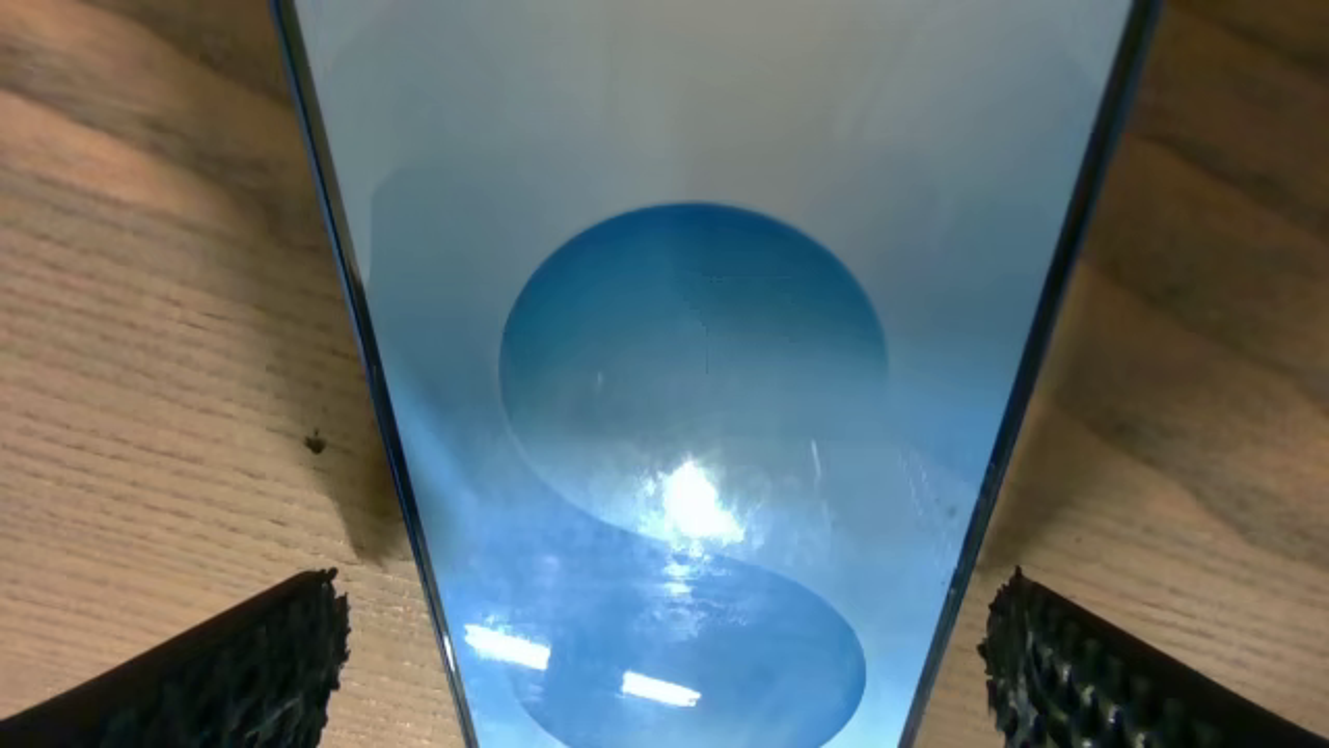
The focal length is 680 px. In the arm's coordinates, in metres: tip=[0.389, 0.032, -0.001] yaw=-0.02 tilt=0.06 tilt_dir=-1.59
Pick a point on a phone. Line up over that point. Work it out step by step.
Phone: at (700, 375)
Going straight down, the gripper lands at: (663, 605)
Error right in the image ≈ 0.004 m
Error up in the image ≈ 0.038 m
Image right, in the arm's axes = (cos(yaw), sin(yaw)) = (cos(-0.02), sin(-0.02)) = (1.000, -0.020)
Image up, in the arm's axes = (-sin(yaw), cos(yaw)) = (0.020, 1.000)
Move = error right * image right + error up * image up = 0.004 * (1.000, -0.020) + 0.038 * (0.020, 1.000) = (0.005, 0.038) m
Goal = tip + move = (0.389, 0.032) + (0.005, 0.038) = (0.394, 0.070) m
Length of the move = sqrt(0.005^2 + 0.038^2) = 0.038 m
Lined up before moving (within 0.02 m)? 0.038 >= 0.02, so no
